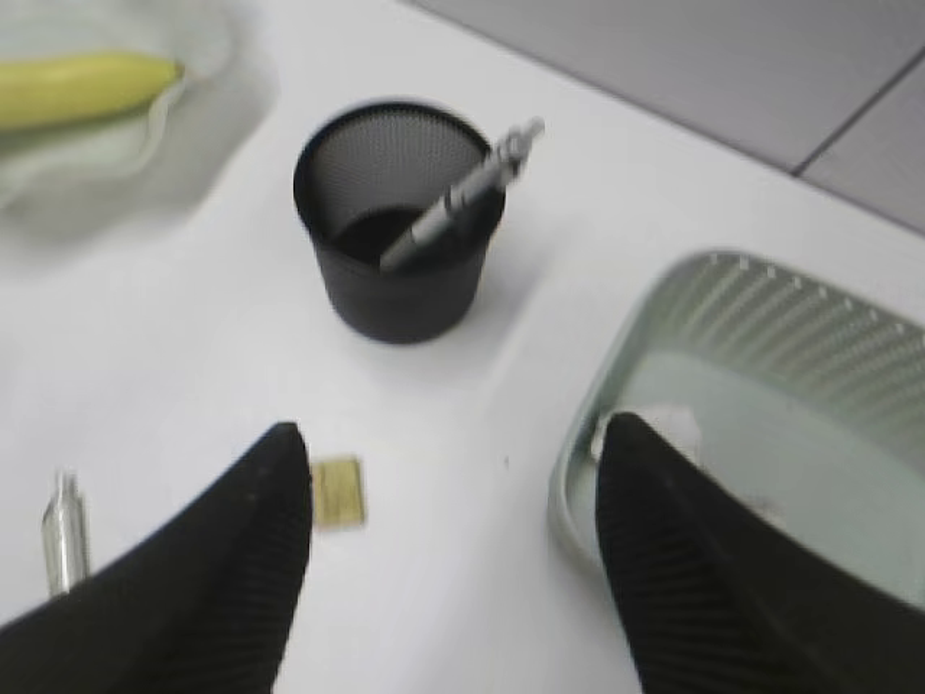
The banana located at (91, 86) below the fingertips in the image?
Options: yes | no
no
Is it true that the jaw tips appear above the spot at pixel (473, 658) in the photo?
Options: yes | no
yes
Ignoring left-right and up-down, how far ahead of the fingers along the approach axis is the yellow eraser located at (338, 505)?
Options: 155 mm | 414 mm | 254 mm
155 mm
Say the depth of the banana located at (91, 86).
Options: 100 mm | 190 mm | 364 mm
364 mm
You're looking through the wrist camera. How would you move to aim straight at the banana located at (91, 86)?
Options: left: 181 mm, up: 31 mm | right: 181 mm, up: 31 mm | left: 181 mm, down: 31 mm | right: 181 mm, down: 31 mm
left: 181 mm, up: 31 mm
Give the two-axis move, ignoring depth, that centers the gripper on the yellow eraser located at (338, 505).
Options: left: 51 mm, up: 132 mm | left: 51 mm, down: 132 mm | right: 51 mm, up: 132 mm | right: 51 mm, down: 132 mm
left: 51 mm, down: 132 mm
